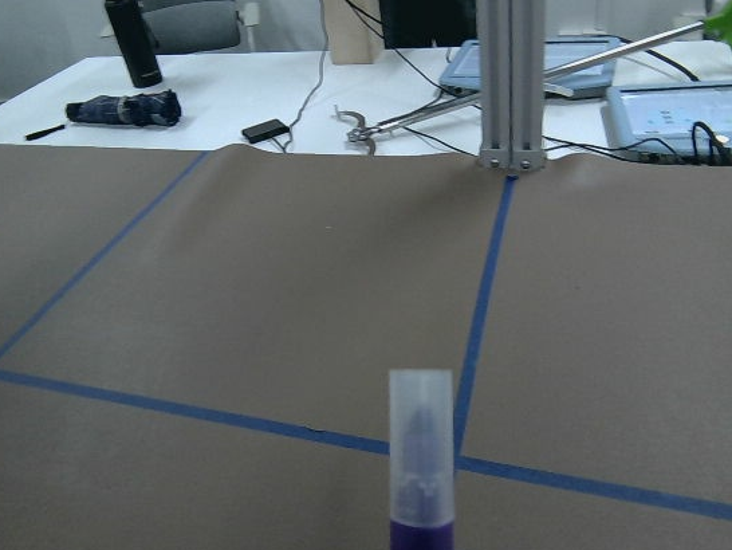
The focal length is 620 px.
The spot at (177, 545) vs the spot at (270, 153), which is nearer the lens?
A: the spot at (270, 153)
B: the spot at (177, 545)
B
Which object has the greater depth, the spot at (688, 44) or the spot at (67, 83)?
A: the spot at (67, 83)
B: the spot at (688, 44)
A
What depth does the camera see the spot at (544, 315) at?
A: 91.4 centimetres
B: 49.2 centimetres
B
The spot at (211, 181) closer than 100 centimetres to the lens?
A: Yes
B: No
A
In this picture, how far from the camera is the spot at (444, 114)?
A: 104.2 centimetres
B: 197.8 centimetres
A
